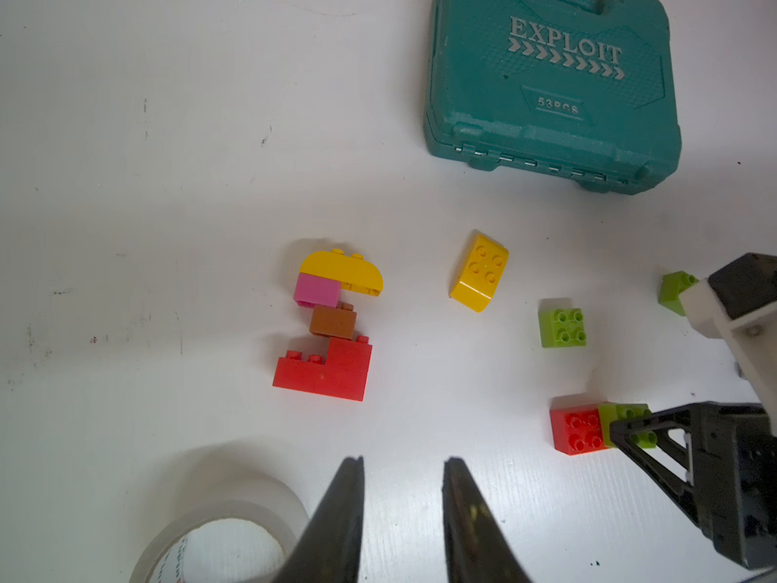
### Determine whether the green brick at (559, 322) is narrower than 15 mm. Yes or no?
No

